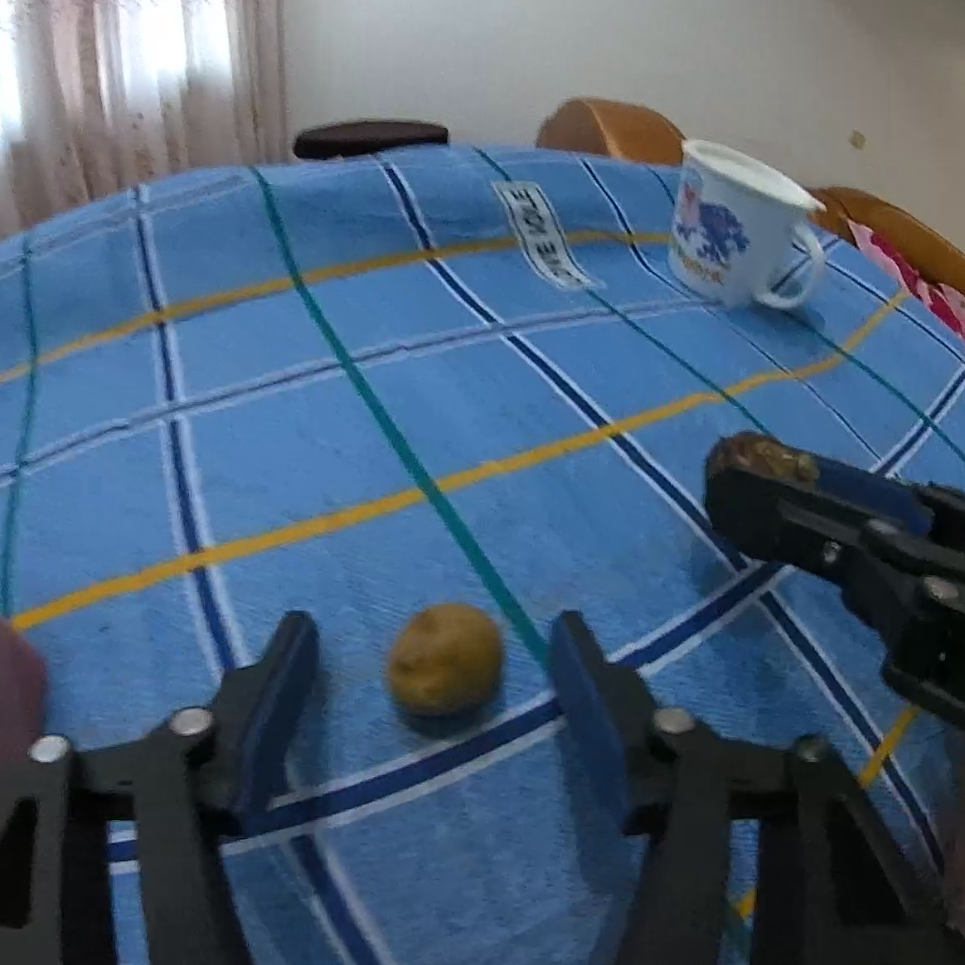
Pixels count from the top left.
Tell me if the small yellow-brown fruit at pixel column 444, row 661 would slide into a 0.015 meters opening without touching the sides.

nope

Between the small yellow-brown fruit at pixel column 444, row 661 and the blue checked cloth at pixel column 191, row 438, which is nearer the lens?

the small yellow-brown fruit

